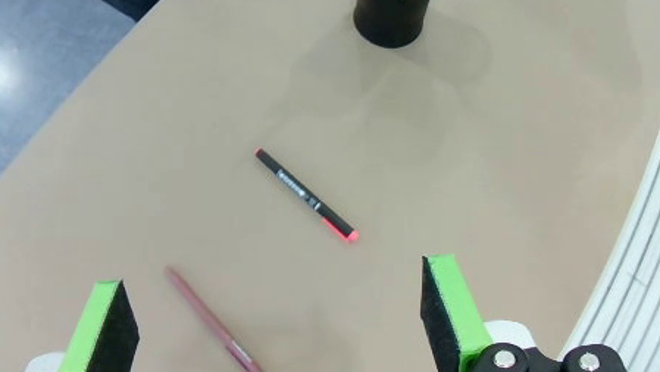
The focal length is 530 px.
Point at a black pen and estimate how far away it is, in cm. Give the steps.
Location: (330, 216)
Opposite edges: (256, 153), (357, 241)
Size in the image = sqrt((357 - 256)^2 + (241 - 153)^2) = 134 px
Actual size: about 13.6 cm
Distance from the camera = focal length * actual size / size in the image = 530 * 13.6 / 134 = 53.8 cm
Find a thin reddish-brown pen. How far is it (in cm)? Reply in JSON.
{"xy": [205, 313], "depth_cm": 49.5}
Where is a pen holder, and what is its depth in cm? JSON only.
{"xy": [388, 18], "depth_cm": 54.9}
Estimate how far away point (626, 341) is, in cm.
56.4
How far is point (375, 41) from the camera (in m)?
0.594
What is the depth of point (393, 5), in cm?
52.7
